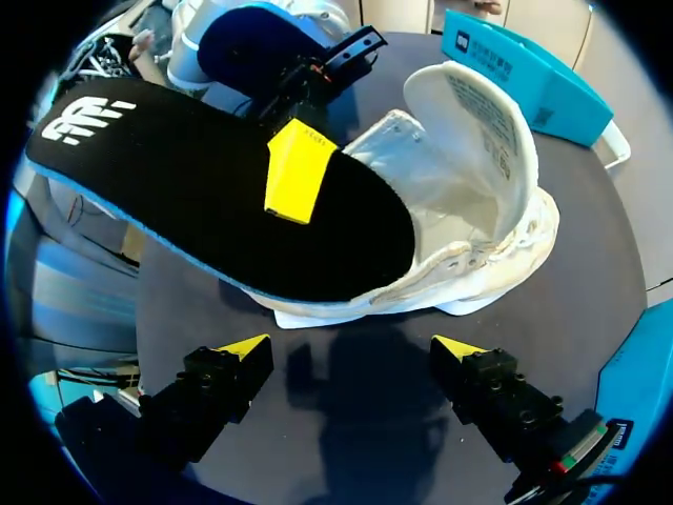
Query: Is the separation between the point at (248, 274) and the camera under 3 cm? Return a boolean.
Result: false
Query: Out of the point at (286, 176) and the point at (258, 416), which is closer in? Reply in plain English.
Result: It looks like the point at (286, 176) is nearer.
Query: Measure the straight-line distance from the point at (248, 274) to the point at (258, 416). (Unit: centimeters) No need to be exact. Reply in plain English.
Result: Close to 18 cm.
